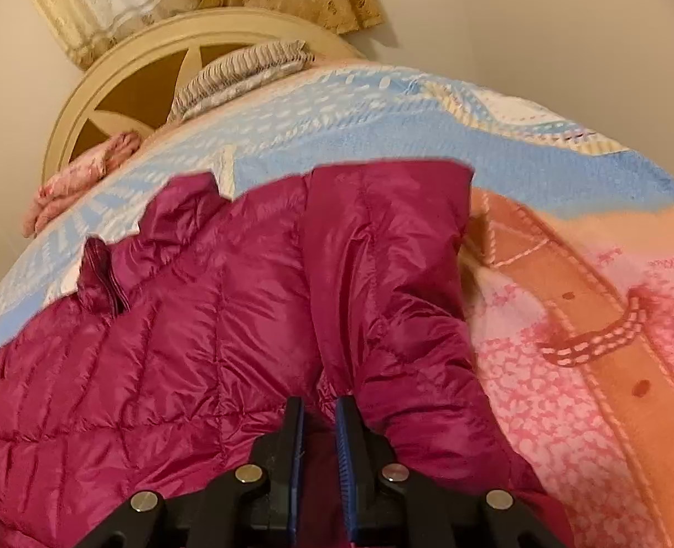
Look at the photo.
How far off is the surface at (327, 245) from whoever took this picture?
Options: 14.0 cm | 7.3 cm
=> 14.0 cm
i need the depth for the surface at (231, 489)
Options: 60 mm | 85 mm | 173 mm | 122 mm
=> 60 mm
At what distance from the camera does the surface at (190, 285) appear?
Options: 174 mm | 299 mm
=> 174 mm
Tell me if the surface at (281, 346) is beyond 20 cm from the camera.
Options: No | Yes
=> No
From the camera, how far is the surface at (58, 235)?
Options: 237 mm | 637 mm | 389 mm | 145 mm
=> 637 mm
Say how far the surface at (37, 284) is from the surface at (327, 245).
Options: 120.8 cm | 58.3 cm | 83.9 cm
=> 58.3 cm
